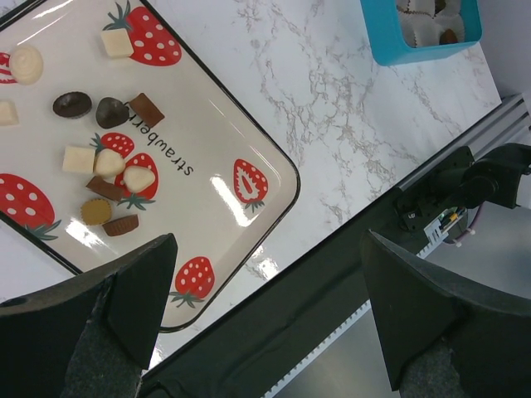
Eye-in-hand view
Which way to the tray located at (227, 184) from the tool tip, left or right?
Left.
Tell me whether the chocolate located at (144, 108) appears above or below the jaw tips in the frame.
Above.
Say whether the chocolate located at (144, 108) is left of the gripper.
Yes.
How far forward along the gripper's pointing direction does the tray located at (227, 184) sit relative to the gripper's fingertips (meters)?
About 0.196 meters.
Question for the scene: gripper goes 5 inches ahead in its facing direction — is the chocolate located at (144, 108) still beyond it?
Yes.
